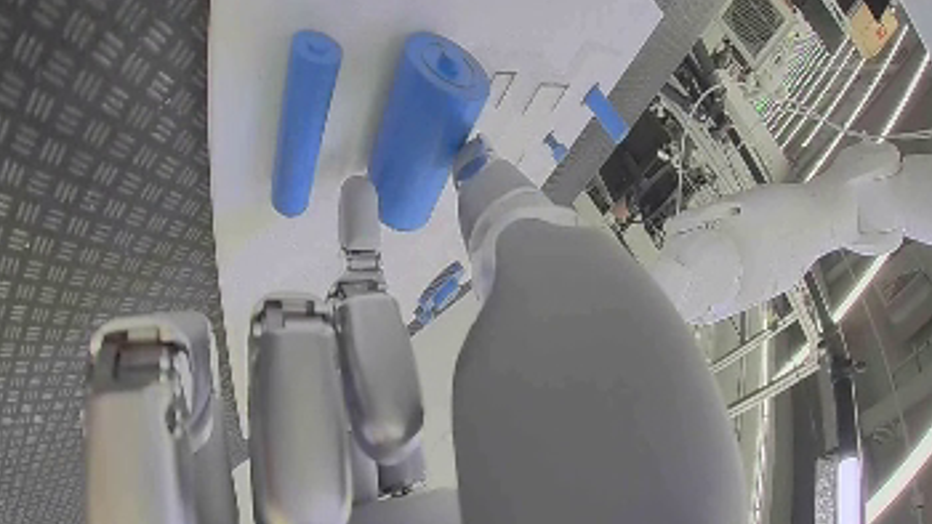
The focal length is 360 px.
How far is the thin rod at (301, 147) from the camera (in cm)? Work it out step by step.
True size ≈ 4.9 cm
Edges: (291, 217), (318, 32)
Apparent size = √((318 - 291)² + (217 - 32)²) = 187 px
Distance = focal length × true size / apparent size = 360 × 4.9 / 187 = 9.4 cm
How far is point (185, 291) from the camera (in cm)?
13.0
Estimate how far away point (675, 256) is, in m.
0.361
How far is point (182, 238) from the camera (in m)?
0.111
